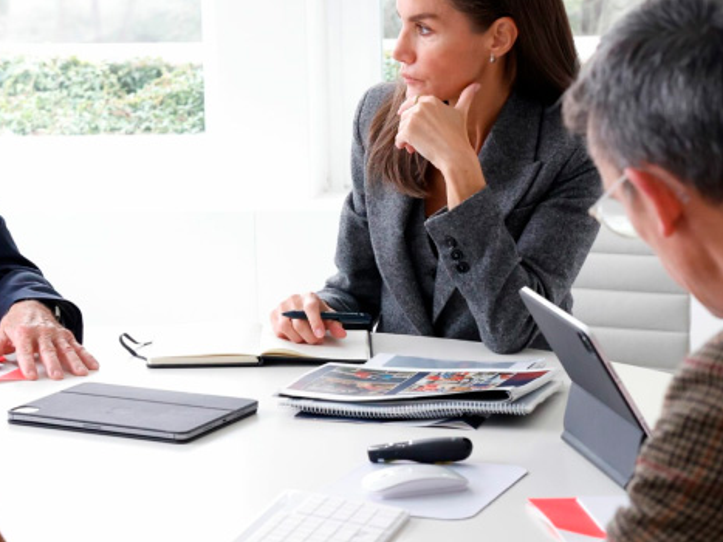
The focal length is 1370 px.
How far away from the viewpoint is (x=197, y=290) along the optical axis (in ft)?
12.0

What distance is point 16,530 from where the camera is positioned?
1.64 m

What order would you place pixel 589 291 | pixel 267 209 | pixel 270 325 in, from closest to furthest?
1. pixel 270 325
2. pixel 589 291
3. pixel 267 209

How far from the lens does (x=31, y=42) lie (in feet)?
12.9

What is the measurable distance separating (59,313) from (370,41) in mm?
1535

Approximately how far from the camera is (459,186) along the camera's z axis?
8.03ft

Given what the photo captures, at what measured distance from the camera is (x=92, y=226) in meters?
3.63

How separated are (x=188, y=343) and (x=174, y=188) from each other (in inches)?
61.9

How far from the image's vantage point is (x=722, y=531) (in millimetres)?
984

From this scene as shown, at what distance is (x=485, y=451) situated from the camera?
1.87 meters

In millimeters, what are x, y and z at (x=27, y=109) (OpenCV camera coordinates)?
(-986, -477, 3982)

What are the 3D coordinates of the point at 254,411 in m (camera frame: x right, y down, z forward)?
(-0.16, 0.21, 2.07)

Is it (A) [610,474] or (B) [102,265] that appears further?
(B) [102,265]

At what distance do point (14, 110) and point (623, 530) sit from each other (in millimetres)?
3265

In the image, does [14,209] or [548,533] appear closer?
[548,533]

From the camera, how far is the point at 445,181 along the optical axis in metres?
2.61

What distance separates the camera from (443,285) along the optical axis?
257cm

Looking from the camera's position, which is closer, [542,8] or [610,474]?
[610,474]

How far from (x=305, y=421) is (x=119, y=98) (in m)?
2.14

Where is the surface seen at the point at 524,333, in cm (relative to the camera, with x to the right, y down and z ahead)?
(28, 11, 235)

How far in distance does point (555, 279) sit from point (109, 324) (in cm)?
157

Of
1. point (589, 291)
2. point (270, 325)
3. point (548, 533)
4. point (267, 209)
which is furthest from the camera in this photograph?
point (267, 209)

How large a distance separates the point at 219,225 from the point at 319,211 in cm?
27
